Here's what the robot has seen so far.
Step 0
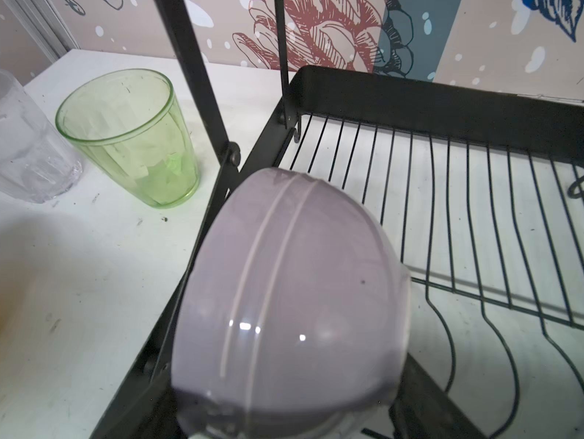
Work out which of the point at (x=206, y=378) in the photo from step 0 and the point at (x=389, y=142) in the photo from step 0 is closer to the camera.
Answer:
point at (x=206, y=378) in the photo from step 0
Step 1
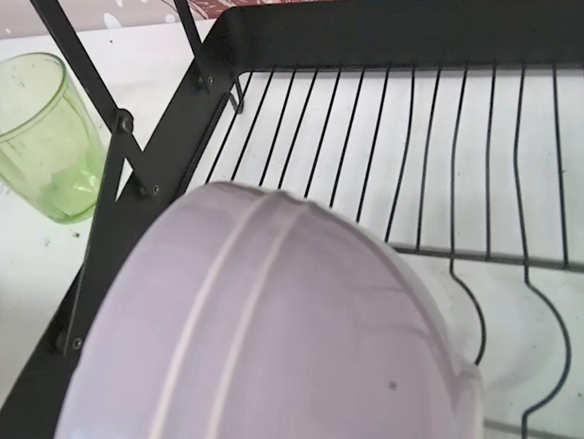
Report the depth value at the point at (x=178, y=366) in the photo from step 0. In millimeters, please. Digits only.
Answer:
70
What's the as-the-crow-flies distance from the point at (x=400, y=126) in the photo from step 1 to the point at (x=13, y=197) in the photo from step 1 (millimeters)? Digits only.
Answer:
317
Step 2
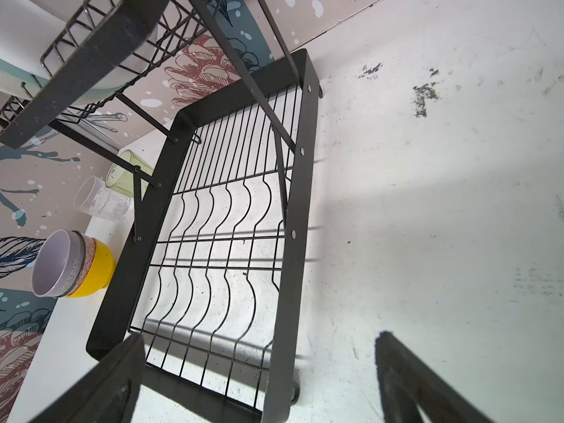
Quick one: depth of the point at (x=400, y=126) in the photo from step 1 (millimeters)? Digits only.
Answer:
327
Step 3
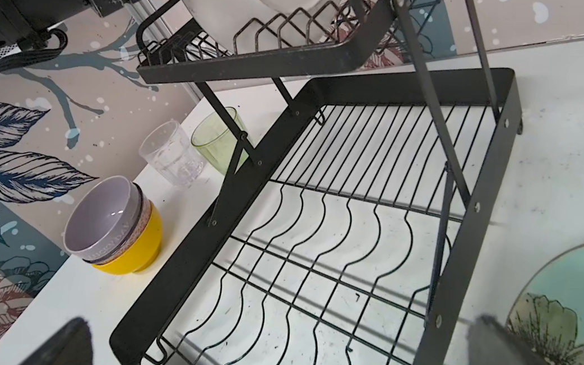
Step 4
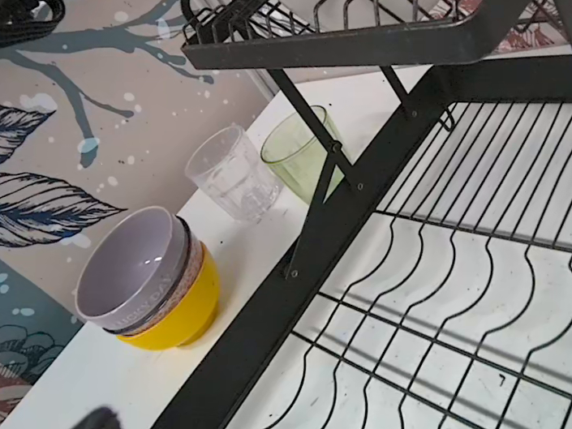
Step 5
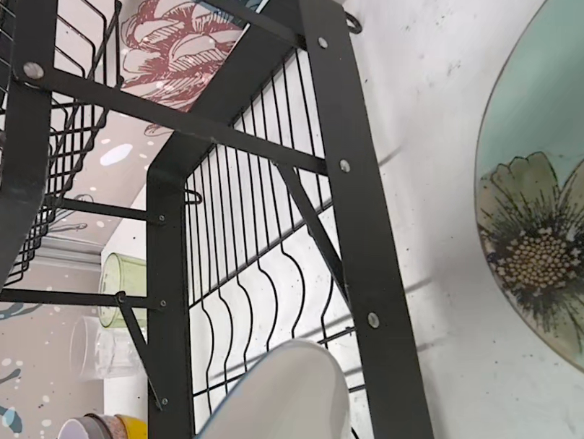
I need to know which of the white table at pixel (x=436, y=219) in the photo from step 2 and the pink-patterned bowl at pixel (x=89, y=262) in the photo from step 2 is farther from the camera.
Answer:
pink-patterned bowl
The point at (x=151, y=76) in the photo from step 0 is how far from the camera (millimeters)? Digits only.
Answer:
204
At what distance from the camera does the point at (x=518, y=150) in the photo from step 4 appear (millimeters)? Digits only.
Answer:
454
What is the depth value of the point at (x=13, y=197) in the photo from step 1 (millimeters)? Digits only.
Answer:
383
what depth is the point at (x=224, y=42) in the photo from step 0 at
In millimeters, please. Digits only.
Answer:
389
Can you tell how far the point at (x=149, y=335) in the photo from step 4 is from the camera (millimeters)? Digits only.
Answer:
571
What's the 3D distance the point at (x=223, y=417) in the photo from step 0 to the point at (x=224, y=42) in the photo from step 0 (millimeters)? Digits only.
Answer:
458
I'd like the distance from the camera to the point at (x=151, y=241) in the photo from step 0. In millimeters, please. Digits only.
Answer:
228
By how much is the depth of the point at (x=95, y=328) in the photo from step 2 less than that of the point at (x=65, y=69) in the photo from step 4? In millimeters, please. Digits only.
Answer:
507
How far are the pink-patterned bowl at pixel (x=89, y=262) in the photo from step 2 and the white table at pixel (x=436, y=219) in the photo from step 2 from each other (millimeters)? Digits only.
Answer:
534
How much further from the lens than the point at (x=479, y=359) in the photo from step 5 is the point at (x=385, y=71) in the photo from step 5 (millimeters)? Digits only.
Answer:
100
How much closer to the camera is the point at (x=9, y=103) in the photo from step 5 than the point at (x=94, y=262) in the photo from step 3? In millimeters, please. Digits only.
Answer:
320
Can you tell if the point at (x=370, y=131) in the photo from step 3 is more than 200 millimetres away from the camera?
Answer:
Yes
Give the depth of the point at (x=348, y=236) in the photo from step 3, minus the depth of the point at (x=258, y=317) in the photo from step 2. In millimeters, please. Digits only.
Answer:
141
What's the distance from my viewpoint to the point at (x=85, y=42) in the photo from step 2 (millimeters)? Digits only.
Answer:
123
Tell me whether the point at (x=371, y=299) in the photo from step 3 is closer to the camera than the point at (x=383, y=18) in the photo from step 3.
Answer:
No
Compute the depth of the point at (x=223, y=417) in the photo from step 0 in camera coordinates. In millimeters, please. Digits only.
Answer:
66
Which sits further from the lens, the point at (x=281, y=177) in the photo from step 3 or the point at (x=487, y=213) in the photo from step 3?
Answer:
point at (x=281, y=177) in the photo from step 3
